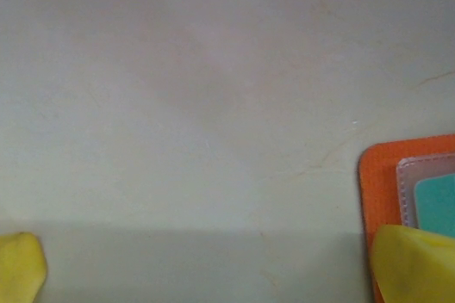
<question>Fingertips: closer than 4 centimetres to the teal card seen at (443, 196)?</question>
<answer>No.</answer>
